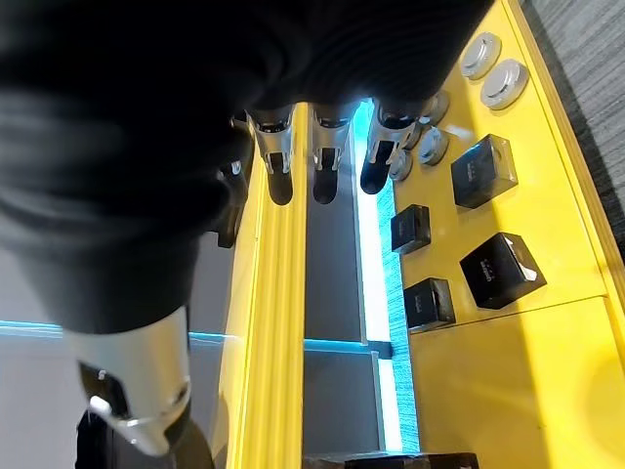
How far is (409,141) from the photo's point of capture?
767 millimetres

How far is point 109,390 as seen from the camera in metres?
0.083

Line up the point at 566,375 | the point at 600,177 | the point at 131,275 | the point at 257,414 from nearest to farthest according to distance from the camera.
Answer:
1. the point at 131,275
2. the point at 257,414
3. the point at 566,375
4. the point at 600,177

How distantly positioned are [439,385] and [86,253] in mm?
667

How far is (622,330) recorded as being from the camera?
1.116 ft

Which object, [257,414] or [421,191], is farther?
[421,191]

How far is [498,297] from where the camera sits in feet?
1.526

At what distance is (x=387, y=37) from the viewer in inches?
2.25

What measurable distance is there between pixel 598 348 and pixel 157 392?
48.7 centimetres

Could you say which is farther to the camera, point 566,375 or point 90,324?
point 566,375

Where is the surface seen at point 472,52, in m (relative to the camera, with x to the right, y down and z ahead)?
(0.354, -0.408, 0.620)

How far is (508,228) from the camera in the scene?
19.21 inches

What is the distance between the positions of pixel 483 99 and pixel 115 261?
681 millimetres

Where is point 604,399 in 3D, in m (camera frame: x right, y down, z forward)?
(0.355, 0.181, 0.342)

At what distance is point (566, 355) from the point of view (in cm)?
38.4

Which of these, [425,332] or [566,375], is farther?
[425,332]

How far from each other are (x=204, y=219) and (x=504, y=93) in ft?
2.151

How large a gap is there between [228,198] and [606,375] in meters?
0.492

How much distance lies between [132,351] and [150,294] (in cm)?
1.9

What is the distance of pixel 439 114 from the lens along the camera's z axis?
2.249ft

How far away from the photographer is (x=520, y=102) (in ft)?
1.678

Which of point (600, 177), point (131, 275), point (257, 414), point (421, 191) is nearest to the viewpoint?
point (131, 275)

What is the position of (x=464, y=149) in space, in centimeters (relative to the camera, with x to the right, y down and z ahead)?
(32.8, -19.7, 60.6)
